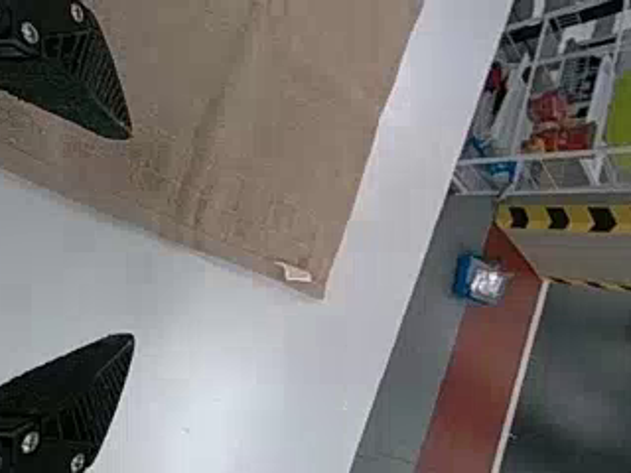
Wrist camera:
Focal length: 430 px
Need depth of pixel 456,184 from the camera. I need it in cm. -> around 193.6 centimetres
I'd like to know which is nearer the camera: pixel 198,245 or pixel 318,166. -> pixel 198,245
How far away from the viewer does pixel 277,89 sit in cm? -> around 37.3 centimetres
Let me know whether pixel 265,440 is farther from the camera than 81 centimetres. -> no
